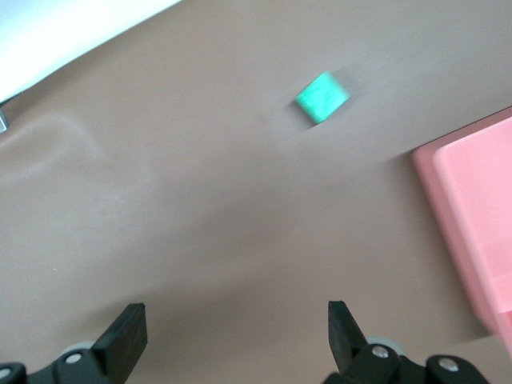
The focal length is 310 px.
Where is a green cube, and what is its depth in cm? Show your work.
Position in the image: (324, 95)
Opposite edges: (305, 112), (337, 83)
Size in pixels = sqrt((337 - 305)**2 + (112 - 83)**2) = 43 px
Physical size ~ 5.6 cm
Distance from the camera = focal length * physical size / size in pixels = 310 * 5.6 / 43 = 40.4 cm
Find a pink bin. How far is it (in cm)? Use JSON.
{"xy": [465, 167], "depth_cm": 45.6}
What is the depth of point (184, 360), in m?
0.577
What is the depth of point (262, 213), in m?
0.505
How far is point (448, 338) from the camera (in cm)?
51.2
